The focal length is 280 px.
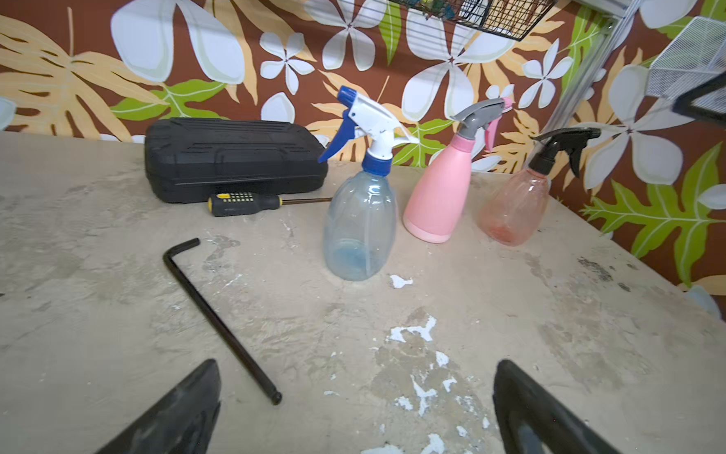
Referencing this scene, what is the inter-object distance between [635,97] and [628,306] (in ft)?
1.521

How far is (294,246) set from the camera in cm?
35.9

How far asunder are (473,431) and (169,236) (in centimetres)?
36.6

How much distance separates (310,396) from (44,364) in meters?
0.198

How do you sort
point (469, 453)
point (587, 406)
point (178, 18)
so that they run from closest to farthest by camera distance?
point (469, 453), point (587, 406), point (178, 18)

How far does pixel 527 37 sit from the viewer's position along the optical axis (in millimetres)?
603

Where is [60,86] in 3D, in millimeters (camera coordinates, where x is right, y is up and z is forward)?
(-473, 206, 416)

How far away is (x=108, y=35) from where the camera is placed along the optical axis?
399 mm

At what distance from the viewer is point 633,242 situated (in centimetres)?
62.4

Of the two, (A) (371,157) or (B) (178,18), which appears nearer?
(A) (371,157)

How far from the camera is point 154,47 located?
0.424 meters

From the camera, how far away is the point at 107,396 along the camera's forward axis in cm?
19.7

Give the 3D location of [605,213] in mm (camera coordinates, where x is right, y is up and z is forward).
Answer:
(581, 31, 674)

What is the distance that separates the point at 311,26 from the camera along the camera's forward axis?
1.548 feet

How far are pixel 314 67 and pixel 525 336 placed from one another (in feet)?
1.718

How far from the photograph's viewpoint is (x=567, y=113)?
72.9cm

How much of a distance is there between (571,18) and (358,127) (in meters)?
0.666

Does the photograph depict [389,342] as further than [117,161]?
No

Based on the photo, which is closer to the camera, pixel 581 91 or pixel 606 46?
pixel 606 46

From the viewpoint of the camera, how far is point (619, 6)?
58.9 centimetres

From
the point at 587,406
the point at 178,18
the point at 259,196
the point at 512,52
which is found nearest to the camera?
the point at 587,406

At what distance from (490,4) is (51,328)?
0.732 meters

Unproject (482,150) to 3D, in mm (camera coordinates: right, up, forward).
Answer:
(322, 196, 751)
